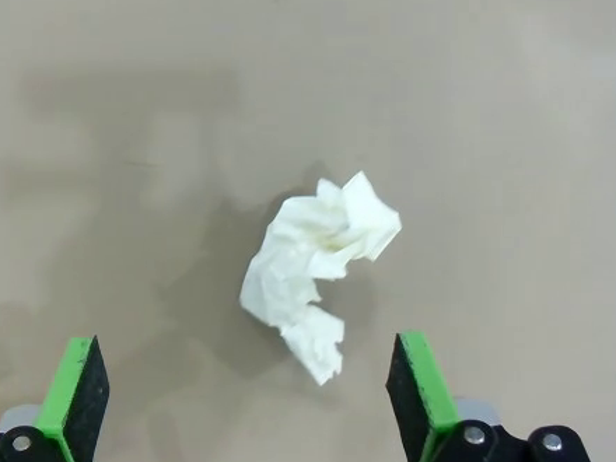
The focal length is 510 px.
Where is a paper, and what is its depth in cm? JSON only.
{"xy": [332, 227], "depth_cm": 17.3}
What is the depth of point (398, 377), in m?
0.125
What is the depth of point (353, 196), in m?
0.163
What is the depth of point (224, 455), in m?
0.200
